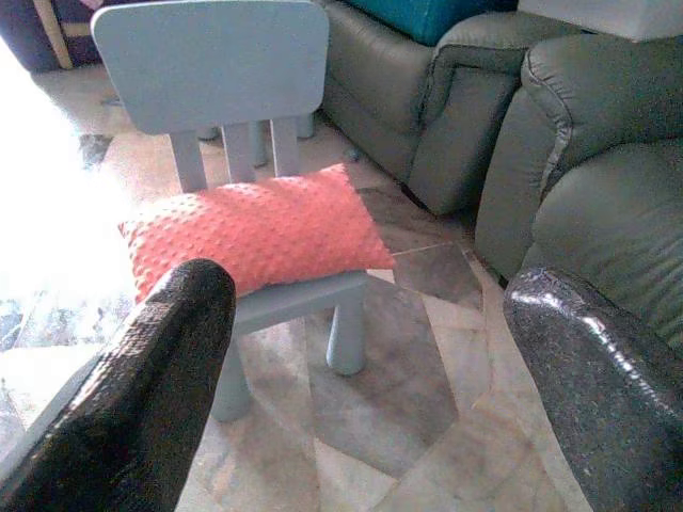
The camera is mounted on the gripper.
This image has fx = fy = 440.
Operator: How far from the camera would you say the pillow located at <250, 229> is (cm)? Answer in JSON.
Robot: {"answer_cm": 70.7}
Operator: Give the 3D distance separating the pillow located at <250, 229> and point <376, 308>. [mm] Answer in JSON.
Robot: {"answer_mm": 495}
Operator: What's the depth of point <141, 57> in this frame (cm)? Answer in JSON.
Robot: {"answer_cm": 66.1}
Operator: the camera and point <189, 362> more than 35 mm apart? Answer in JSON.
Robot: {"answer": true}
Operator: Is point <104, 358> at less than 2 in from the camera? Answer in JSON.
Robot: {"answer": false}
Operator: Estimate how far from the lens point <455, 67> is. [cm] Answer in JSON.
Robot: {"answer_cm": 103.5}
